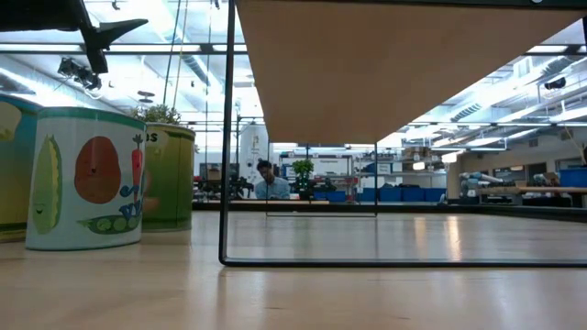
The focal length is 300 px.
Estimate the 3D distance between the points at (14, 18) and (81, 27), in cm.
7.3
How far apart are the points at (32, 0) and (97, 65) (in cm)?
10.0
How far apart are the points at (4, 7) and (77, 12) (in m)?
0.11
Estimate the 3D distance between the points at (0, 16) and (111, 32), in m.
0.12
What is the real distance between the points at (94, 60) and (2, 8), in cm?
10.6
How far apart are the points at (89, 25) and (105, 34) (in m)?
0.03
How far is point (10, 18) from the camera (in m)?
0.38
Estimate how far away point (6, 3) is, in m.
0.38
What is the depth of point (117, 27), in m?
0.45
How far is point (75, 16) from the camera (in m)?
0.44
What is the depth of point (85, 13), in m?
0.43
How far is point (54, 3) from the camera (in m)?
0.40
